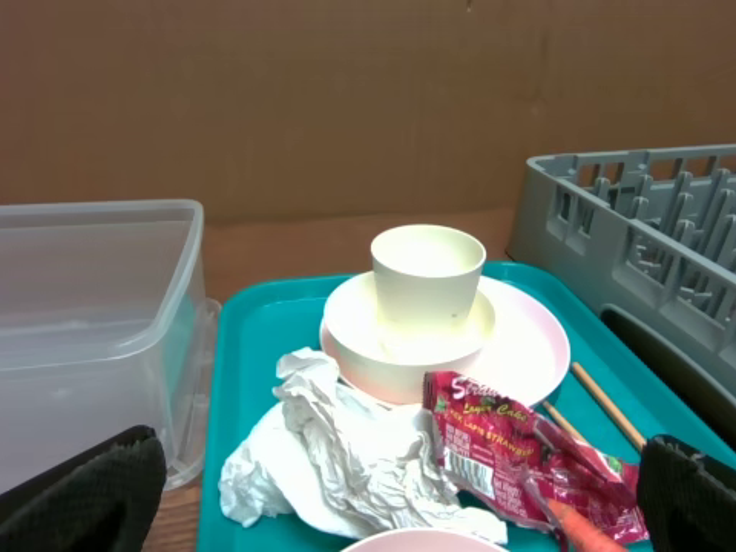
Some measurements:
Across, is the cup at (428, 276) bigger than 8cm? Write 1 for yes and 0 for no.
0
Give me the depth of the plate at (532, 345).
~38.6cm.
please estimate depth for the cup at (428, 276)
~30.6cm.
